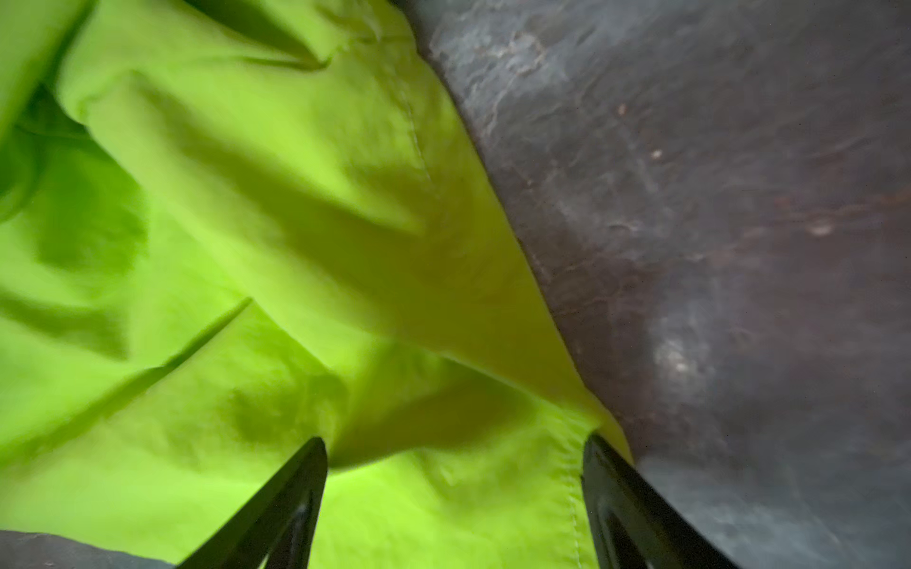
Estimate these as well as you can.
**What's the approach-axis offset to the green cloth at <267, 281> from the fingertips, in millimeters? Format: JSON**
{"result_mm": 19}

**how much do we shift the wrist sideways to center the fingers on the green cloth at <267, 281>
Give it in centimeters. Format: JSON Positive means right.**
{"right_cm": -5.1}

